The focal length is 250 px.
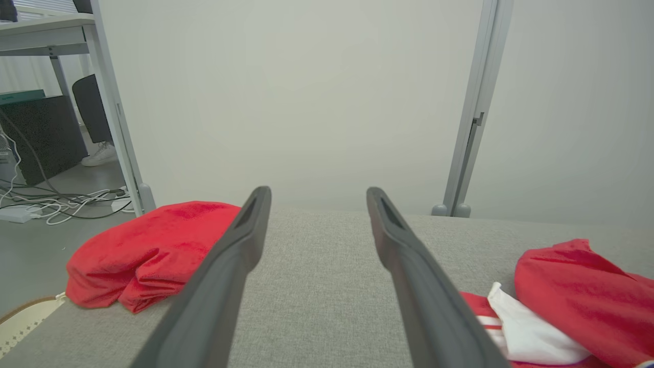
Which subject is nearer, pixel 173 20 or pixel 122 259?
pixel 122 259

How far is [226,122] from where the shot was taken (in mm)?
710

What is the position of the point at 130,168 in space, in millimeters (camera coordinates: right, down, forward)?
(-737, -39, 915)

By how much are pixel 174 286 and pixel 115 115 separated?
87.6 cm

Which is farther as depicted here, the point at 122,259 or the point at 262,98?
the point at 262,98

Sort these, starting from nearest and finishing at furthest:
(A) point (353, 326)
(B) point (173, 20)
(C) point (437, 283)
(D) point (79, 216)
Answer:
(C) point (437, 283) → (A) point (353, 326) → (B) point (173, 20) → (D) point (79, 216)

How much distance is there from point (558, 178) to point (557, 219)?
0.425ft

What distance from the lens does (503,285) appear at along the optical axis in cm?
27.9

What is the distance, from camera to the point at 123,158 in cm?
89.6

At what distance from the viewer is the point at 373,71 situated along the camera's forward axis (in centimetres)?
60.9

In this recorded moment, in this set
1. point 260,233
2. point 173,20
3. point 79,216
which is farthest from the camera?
point 79,216

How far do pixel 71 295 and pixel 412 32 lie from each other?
0.73 meters

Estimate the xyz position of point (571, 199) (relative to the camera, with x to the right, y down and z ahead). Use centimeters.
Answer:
(68.0, 5.6, 67.5)

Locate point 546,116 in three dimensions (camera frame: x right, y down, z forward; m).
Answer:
(0.544, -0.155, 0.606)

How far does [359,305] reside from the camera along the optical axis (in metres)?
0.26

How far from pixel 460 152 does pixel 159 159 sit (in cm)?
89.8

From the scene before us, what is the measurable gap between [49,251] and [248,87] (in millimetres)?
988

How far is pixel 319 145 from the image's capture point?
2.293 ft

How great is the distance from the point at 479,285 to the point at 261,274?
0.25m

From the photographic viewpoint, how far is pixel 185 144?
75.5cm

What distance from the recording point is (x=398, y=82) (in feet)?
2.00

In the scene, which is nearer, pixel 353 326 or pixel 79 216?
pixel 353 326

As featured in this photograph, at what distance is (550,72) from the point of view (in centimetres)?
56.8
